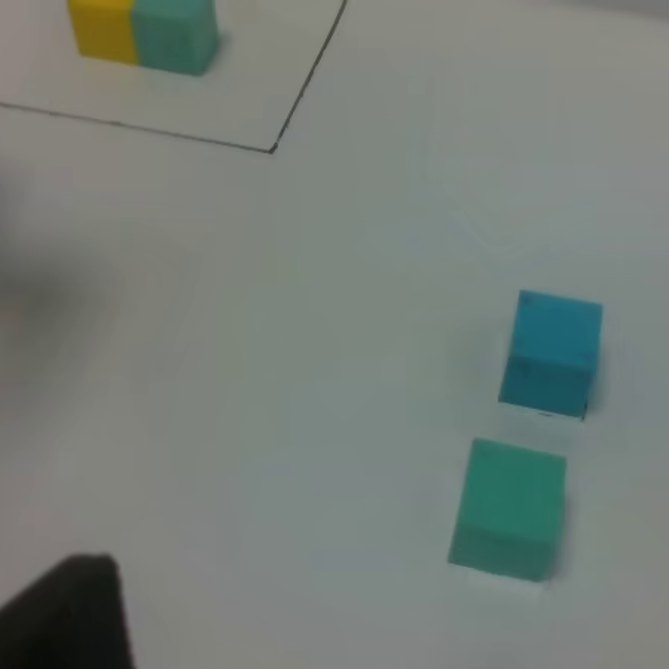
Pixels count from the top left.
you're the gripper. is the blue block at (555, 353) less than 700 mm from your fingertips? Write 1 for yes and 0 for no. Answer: 1
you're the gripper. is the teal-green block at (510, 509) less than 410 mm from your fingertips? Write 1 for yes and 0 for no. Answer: 1
